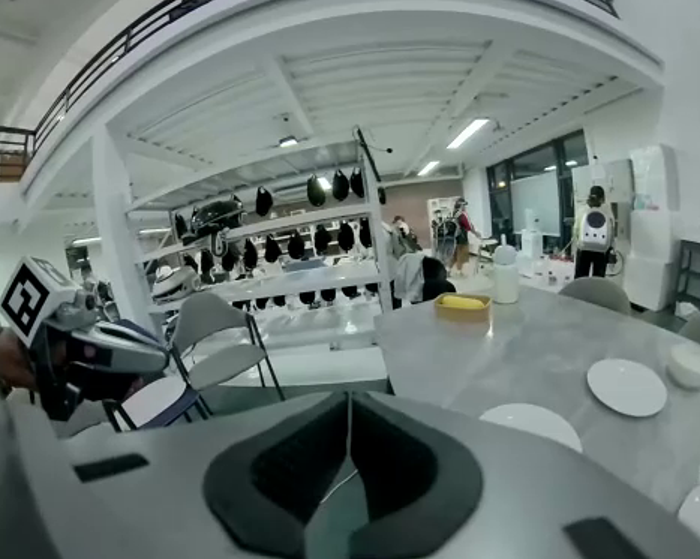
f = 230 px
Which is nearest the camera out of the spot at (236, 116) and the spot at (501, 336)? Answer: spot at (501, 336)
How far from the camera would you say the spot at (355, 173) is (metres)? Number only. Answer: 1.8
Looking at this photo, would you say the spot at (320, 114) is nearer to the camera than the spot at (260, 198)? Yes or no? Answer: No.
